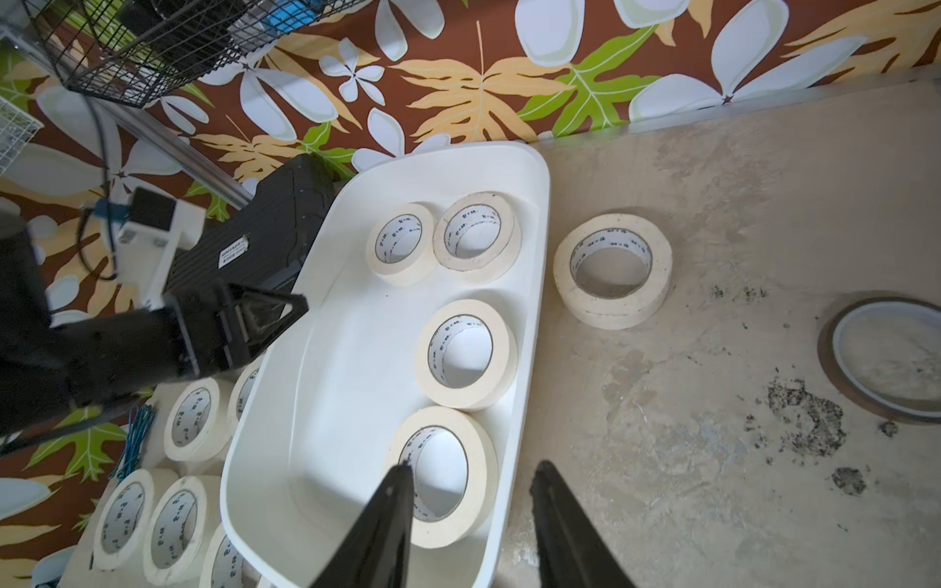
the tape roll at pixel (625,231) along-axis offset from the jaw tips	290mm.
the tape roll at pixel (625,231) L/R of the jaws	Right.
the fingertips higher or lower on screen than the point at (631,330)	Lower.
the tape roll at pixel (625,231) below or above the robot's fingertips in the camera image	Above.
